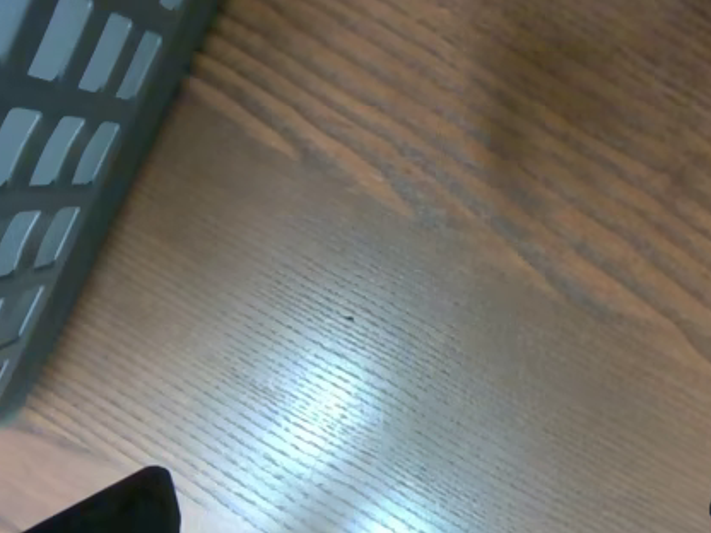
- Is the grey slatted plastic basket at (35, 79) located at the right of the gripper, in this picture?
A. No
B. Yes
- A
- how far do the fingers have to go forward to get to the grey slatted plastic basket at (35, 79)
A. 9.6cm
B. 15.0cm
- A
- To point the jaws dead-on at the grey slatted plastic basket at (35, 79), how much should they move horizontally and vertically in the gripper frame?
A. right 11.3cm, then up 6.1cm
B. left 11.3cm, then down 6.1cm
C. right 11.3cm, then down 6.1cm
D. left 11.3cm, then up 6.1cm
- D
